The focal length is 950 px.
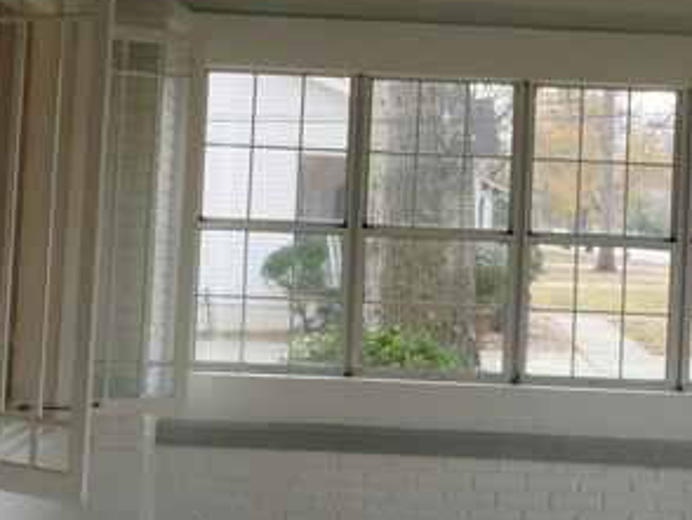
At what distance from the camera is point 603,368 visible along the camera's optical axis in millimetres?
4478

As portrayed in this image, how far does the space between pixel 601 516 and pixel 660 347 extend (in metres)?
0.83

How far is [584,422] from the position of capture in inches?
173

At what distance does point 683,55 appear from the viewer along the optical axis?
4.28 m

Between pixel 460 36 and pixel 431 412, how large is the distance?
5.80ft

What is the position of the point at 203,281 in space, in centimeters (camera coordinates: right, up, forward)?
(-67, -9, 464)

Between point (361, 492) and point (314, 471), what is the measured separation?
24cm

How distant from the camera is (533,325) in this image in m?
4.51

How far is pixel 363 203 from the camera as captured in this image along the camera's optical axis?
453 centimetres

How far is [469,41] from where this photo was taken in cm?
437

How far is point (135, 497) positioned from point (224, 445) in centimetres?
43

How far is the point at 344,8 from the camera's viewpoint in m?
4.21

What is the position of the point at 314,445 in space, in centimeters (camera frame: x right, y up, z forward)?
(-13, -84, 444)

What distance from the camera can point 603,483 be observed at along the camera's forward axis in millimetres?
4347

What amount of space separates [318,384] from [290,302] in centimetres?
42

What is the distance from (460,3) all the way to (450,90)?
58 cm

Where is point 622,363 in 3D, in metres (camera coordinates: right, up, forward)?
(1.32, -0.49, 4.48)

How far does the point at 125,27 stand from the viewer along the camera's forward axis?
3824mm
